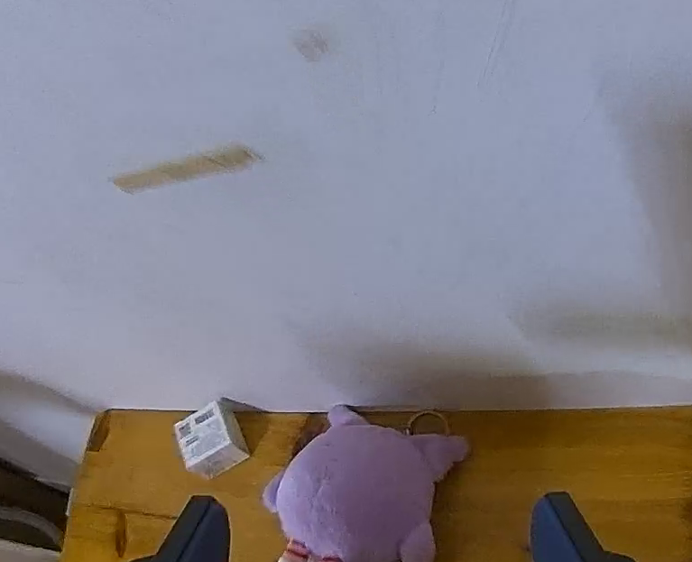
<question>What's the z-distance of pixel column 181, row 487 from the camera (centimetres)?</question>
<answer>Roughly 42.0 centimetres</answer>
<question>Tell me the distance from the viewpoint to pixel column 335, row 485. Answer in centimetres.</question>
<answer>Roughly 31.7 centimetres</answer>
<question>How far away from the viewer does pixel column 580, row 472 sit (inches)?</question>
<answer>Roughly 12.5 inches</answer>
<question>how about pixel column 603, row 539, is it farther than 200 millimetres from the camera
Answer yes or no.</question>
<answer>Yes</answer>
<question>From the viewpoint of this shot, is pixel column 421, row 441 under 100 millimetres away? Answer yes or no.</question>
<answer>No</answer>
